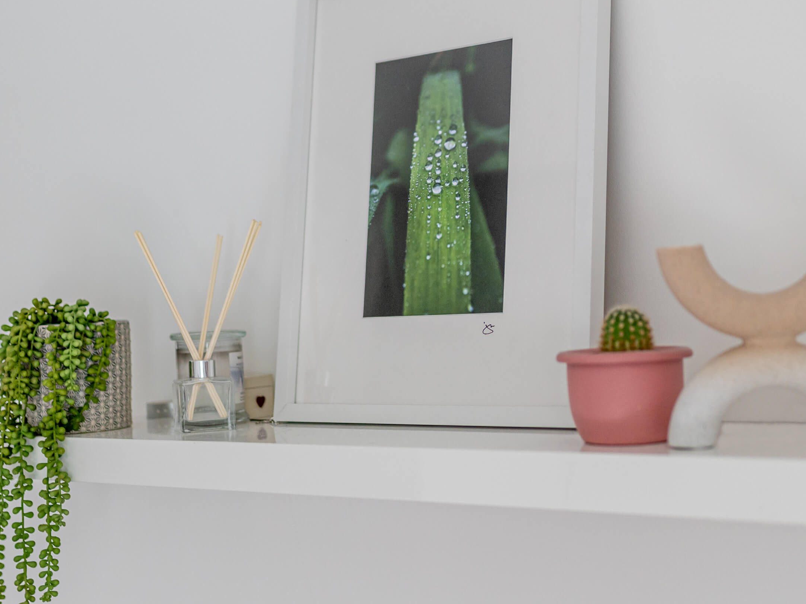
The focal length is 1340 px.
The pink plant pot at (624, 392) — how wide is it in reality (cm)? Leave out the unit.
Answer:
9.8
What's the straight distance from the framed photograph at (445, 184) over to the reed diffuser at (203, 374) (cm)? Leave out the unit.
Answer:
33.4
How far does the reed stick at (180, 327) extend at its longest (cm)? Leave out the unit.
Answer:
21.6
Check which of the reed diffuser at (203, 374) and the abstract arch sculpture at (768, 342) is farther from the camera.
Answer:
reed diffuser
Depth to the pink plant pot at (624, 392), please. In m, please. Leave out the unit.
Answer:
1.147
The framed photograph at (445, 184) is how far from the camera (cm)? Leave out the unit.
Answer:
142.4
